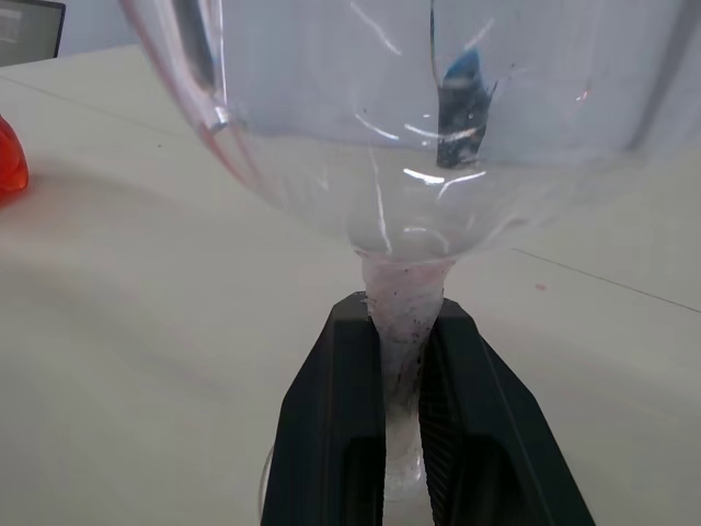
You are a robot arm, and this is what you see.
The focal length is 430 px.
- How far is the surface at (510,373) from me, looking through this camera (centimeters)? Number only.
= 6.7
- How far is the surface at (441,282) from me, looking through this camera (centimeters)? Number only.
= 7.5
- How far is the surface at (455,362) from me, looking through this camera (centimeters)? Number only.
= 6.7
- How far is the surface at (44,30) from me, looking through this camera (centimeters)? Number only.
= 78.3
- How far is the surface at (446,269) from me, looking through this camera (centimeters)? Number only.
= 7.4
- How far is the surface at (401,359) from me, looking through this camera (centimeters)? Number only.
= 7.6
